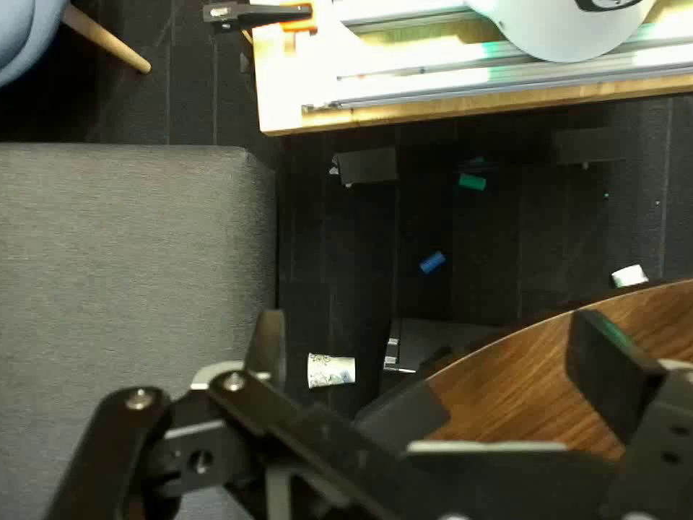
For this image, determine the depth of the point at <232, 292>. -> 1006 millimetres
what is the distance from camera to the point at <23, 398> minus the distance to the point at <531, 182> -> -263 millimetres
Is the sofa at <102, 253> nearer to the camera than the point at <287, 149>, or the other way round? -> the sofa at <102, 253>
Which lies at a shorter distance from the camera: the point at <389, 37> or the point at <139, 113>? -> the point at <389, 37>
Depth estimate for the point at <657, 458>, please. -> 87 millimetres
